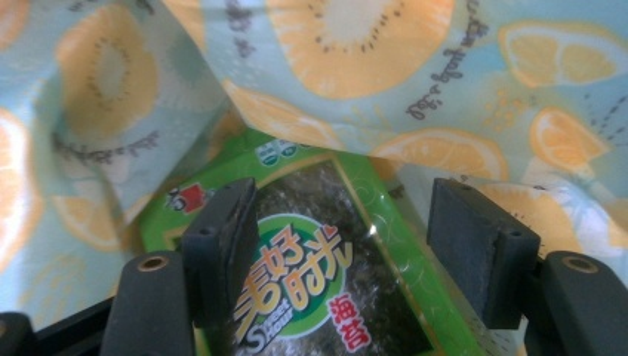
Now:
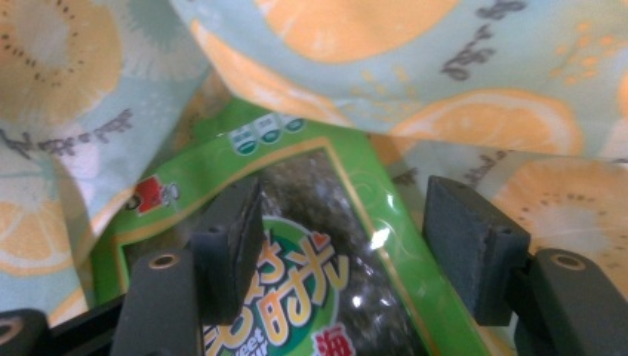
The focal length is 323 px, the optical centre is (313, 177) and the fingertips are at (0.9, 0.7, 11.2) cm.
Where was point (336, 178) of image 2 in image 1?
[341, 183]
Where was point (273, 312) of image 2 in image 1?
[296, 286]
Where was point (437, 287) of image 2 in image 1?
[418, 262]
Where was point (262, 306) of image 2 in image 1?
[287, 282]
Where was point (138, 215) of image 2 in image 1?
[185, 215]
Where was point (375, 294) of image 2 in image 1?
[372, 270]
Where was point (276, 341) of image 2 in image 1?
[299, 307]
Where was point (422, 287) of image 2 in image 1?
[408, 263]
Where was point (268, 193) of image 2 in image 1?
[288, 196]
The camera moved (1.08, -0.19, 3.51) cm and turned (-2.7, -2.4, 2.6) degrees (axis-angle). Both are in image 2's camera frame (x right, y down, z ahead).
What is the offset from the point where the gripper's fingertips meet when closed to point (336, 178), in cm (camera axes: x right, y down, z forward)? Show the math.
In image 1: (341, 183)
Lens distortion: small
With the camera's turn undone = (341, 183) rotated by (2.7, 2.4, -2.6) degrees = (355, 166)
Shift in x = 355 − 336 = 19 px
Pixels from centre = 355 − 313 = 42 px
Depth = (focal length × move right − pixels from centre × move ahead) / shift = (323 × 1.08 − 42 × 3.51) / 19 = (348.84 − 147.42) / 19 = 201.42 / 19 = 10.6 cm
Right of the camera = (x − centre x) × depth / focal length = (336 − 313) × 10.6 / 323 = 0.8 cm
Down from the camera = (y − centre y) × depth / focal length = (178 − 177) × 10.6 / 323 = 0.0 cm
From the fingertips = (right, down, depth) − fingertips = (0.8, 0.0, 10.6) − (0.9, 0.7, 11.2) = (-0.1, -0.7, -0.6) cm
Is that point where the fingertips would close? yes
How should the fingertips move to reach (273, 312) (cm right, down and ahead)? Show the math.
In image 1: (296, 286)
Lens distortion: small
With the camera's turn undone = (296, 286) rotated by (2.7, 2.4, -2.6) degrees = (314, 270)
Shift in y = 270 − 312 = -42 px
Pixels from centre = 270 − 177 = 93 px
Depth = (focal length × move down − pixels from centre × move ahead) / shift = (323 × (-0.19) − 93 × 3.51) / (-42) = (-61.37 − 326.43) / (-42) = -387.8 / (-42) = 9.2 cm
Right of the camera = (x − centre x) × depth / focal length = (273 − 313) × 9.2 / 323 = -1.1 cm
Down from the camera = (y − centre y) × depth / focal length = (312 − 177) × 9.2 / 323 = 3.8 cm
From the fingertips = (right, down, depth) − fingertips = (-1.1, 3.8, 9.2) − (0.9, 0.7, 11.2) = (-2.0, 3.1, -2.0) cm
Is that point where the fingertips would close? no
